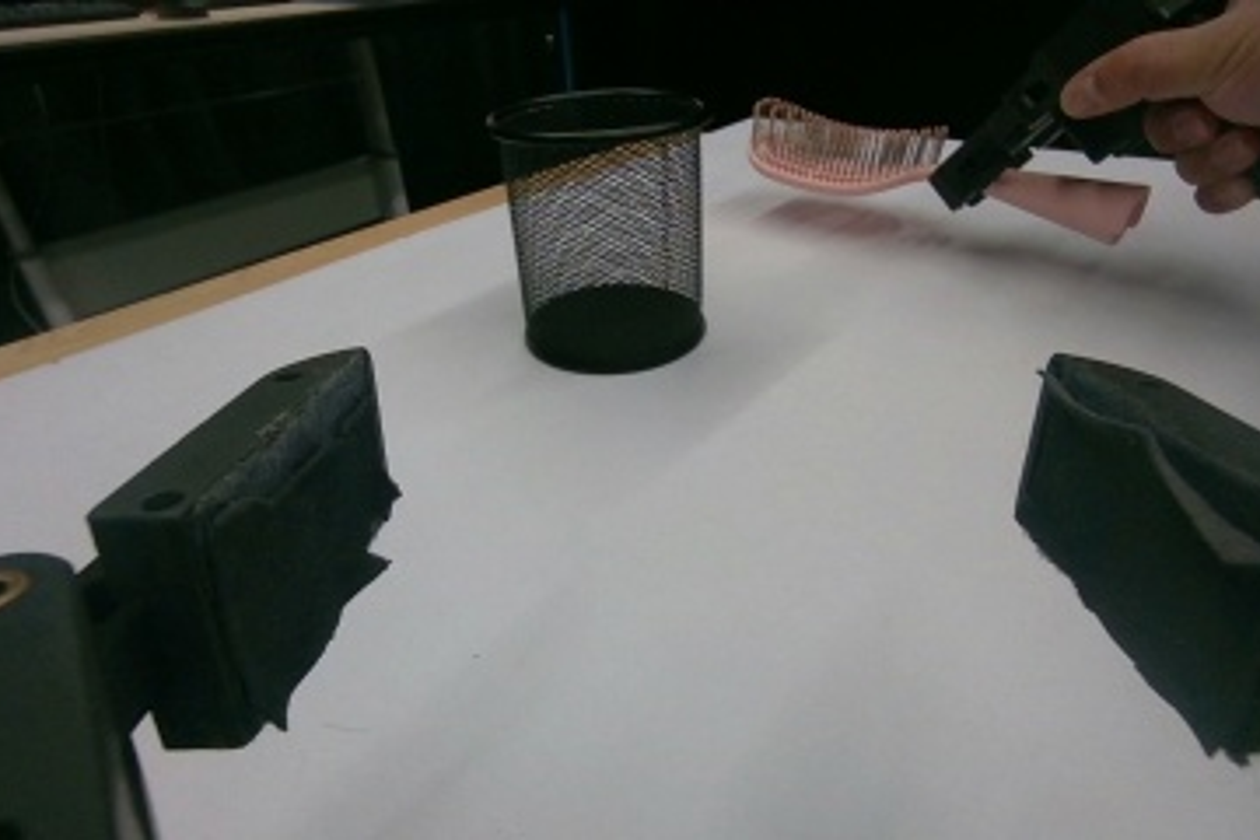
**Question:** After swapping the pink hairbrush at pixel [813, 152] with the cup, is the pink hairbrush on the right or left side of the cup, as seen by the camera?
**Answer:** left

**Question:** If you set aside whichever of the cup and the pink hairbrush is farther from the camera, is the pink hairbrush what remains?
**Answer:** no

**Question:** Which horizontal direction in the image must a gripper holding the cup go to deliver it to the pink hairbrush, right or left?
**Answer:** right

**Question:** Which would a lidar pulse from the camera bounce back from sooner: the pink hairbrush or the cup?
**Answer:** the cup

